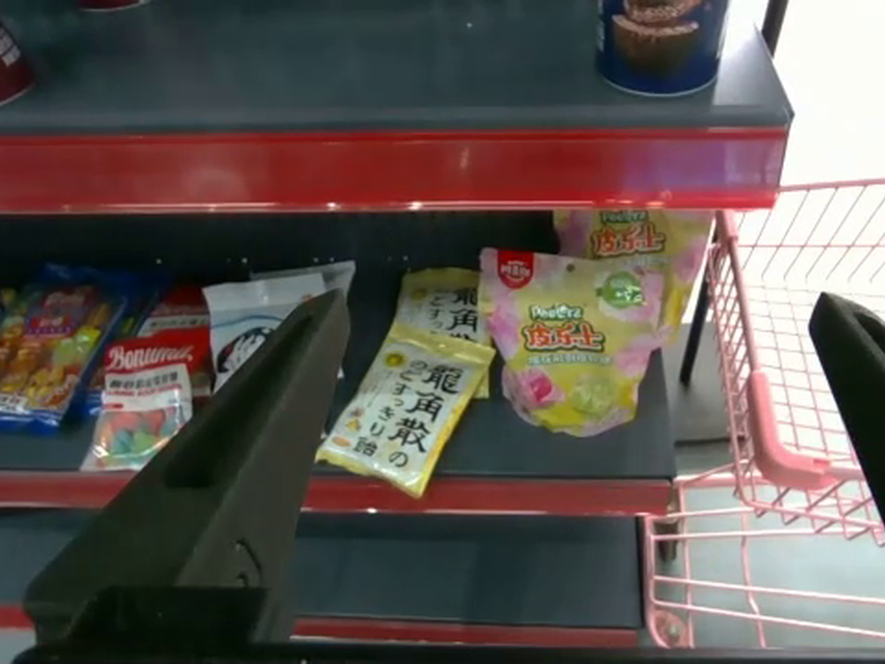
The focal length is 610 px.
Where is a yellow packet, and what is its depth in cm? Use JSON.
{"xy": [395, 425], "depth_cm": 65.0}
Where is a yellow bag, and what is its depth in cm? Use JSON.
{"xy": [657, 238], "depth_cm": 65.0}
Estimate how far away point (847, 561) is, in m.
1.041
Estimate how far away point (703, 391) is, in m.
1.188
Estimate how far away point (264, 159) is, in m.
0.310
